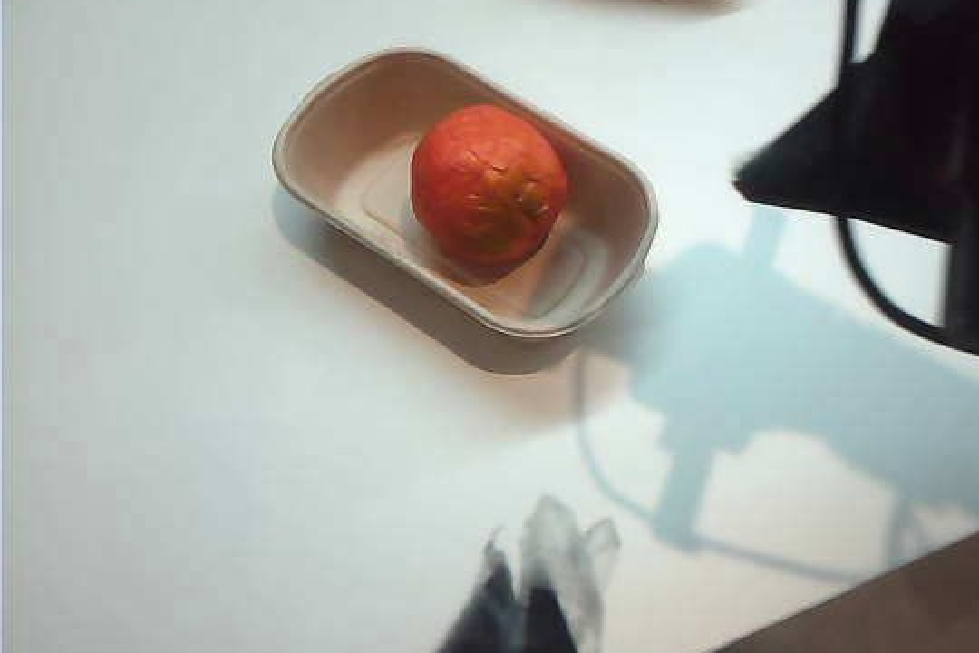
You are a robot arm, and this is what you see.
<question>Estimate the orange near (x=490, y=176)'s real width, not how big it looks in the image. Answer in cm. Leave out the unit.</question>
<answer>7.5</answer>
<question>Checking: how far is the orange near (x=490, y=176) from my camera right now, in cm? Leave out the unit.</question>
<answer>37.4</answer>
